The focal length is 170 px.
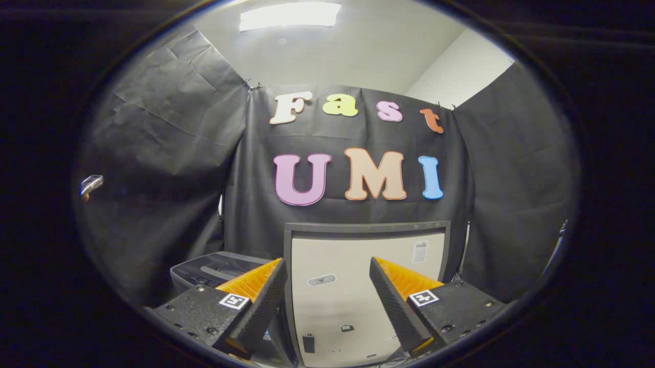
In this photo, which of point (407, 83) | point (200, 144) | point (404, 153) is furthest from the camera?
point (407, 83)

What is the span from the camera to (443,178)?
82.6cm

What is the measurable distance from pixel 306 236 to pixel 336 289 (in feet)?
0.44

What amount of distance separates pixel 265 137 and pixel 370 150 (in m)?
0.59

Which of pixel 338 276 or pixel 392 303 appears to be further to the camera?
pixel 338 276

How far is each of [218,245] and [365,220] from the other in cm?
77.8

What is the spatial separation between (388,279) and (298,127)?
930mm

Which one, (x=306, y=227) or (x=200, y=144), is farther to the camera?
(x=200, y=144)

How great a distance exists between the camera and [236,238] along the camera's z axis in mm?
742

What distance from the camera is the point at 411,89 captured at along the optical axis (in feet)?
6.79

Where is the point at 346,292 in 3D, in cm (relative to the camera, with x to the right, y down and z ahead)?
(3.0, 22.6, 26.9)

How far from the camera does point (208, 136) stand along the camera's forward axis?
2.071ft

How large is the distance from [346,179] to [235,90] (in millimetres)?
992

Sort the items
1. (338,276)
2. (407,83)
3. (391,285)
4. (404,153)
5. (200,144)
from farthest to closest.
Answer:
(407,83), (404,153), (200,144), (338,276), (391,285)

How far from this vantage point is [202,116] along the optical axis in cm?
56.4

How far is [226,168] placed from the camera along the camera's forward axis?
0.77 meters

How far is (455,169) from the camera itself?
0.82 meters

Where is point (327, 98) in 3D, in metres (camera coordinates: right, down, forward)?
(-0.024, -0.669, 0.916)

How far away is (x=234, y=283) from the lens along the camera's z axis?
82mm

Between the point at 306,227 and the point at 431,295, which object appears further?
the point at 306,227

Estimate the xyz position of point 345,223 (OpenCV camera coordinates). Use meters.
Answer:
(0.063, 0.175, 0.764)

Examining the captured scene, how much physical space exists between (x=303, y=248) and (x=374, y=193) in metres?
0.57

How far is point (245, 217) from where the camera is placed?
2.532ft
